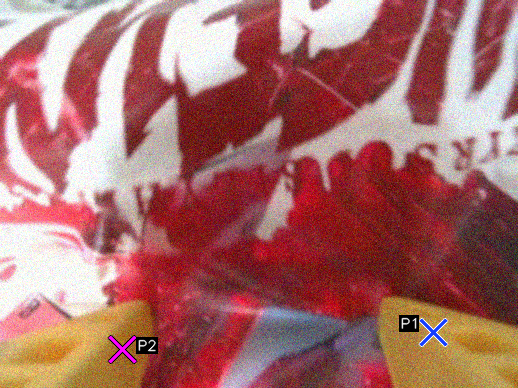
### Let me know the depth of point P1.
6.9 centimetres

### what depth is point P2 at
7.6 centimetres

